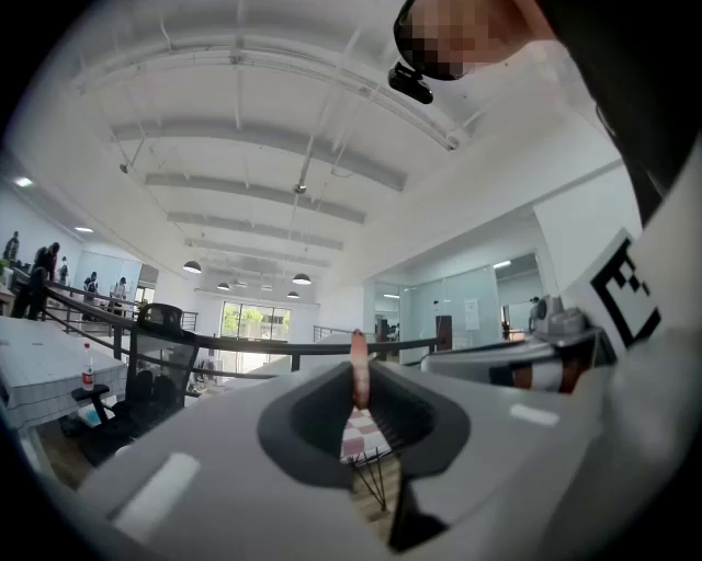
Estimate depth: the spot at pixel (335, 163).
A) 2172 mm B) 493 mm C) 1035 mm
A)
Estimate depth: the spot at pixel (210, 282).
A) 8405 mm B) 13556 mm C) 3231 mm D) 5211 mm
D)
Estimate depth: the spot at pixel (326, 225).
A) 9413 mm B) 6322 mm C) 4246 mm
C)
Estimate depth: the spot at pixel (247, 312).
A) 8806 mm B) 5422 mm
B)
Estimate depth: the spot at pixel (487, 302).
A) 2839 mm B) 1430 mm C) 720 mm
A)
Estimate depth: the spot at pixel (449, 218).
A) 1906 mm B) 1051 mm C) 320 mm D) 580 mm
A)
